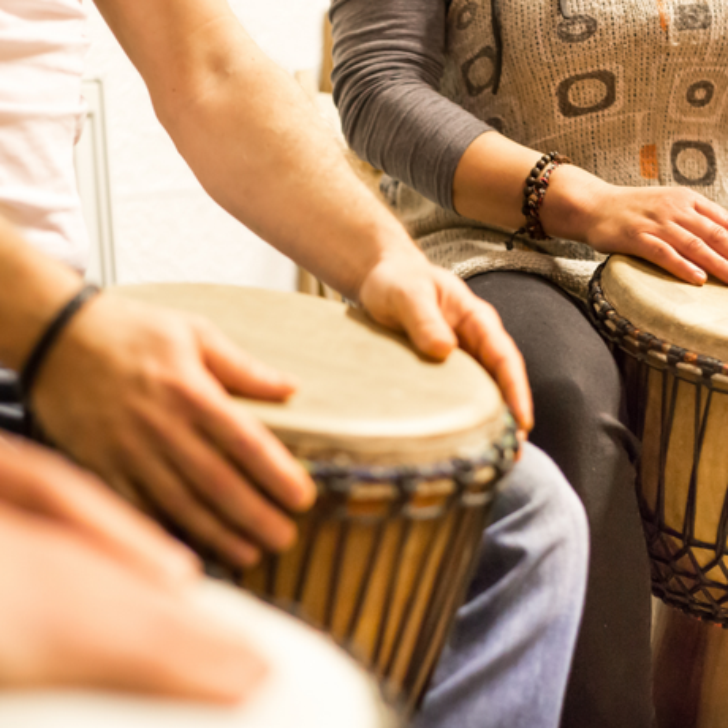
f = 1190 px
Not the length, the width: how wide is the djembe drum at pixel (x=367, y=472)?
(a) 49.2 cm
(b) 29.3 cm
b
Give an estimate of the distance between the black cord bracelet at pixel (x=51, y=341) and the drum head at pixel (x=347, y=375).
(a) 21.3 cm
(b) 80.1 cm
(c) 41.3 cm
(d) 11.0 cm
a
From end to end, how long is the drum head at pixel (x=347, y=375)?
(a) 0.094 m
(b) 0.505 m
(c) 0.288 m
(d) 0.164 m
c
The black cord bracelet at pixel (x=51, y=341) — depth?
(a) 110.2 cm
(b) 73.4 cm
b
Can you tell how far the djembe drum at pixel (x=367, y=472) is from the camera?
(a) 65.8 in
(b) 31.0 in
b
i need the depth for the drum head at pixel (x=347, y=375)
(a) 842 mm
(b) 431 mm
a
